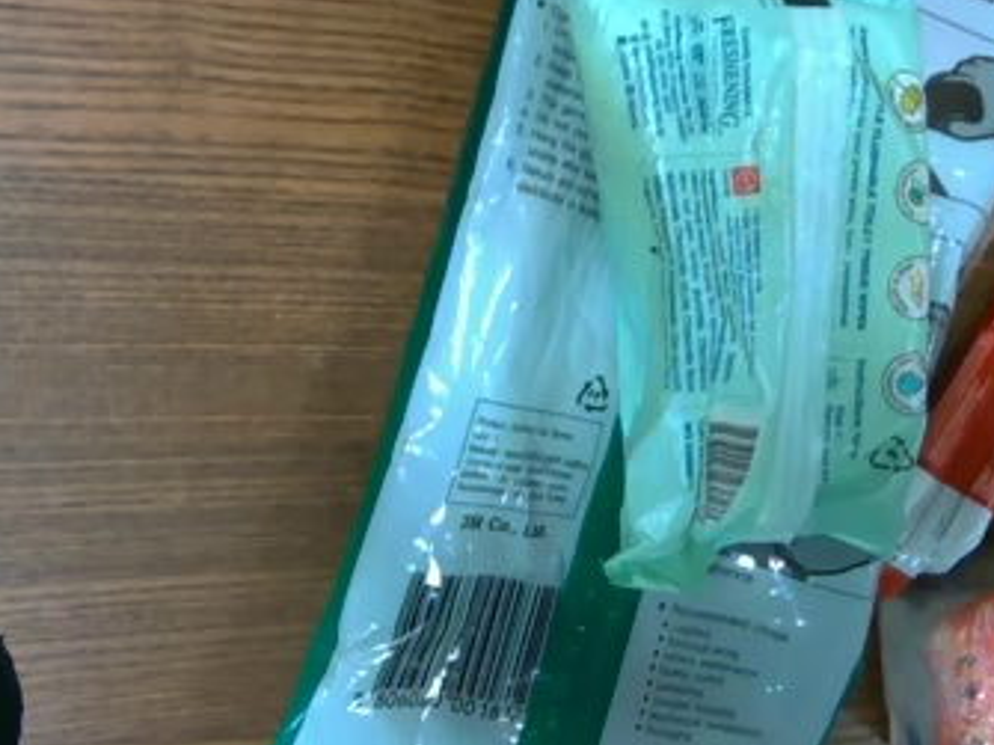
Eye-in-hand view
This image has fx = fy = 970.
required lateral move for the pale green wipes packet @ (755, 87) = right
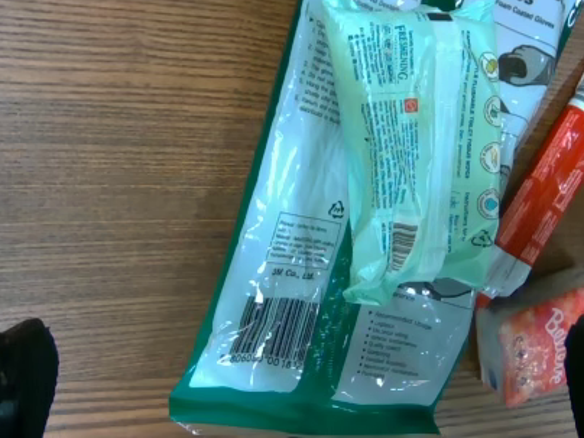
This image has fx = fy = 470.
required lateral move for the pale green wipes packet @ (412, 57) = right
